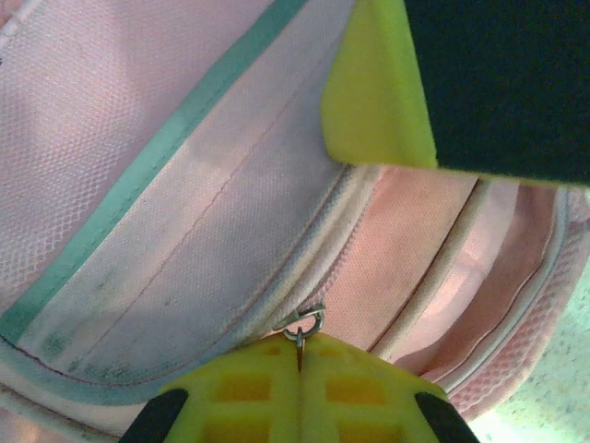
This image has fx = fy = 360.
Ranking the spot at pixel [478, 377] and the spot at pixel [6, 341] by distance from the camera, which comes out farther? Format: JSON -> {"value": "spot at pixel [478, 377]"}
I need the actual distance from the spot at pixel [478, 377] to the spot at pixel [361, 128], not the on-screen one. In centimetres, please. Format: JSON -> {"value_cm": 10.5}
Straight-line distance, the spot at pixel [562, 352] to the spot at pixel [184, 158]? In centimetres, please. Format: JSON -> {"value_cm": 25.1}
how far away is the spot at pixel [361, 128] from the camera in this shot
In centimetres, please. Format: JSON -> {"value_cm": 6.5}
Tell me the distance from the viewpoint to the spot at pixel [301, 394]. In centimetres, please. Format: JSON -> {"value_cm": 6.2}
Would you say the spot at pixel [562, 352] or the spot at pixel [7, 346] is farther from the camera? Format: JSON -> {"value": "spot at pixel [562, 352]"}
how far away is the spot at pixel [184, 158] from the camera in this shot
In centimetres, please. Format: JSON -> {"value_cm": 9.4}
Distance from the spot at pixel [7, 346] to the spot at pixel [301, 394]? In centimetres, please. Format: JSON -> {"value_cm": 7.6}
